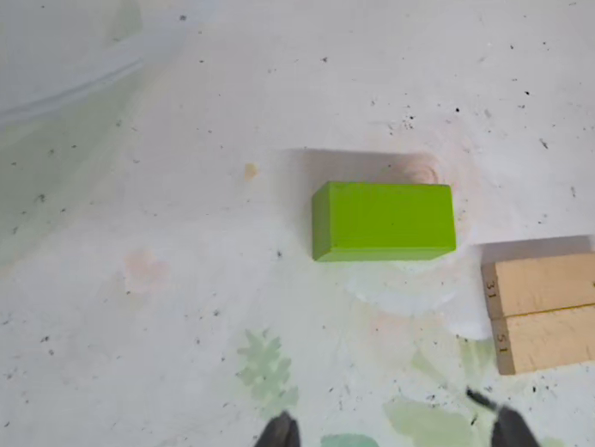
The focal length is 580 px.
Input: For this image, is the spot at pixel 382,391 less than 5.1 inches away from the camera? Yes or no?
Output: No.
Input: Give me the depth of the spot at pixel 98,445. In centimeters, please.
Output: 24.8 centimeters.
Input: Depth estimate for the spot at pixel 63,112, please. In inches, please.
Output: 10.5 inches.
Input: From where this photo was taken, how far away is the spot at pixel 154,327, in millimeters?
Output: 259 millimeters.
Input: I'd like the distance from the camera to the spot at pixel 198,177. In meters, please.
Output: 0.274 meters.
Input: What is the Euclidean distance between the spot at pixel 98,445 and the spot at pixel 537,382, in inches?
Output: 7.8 inches.
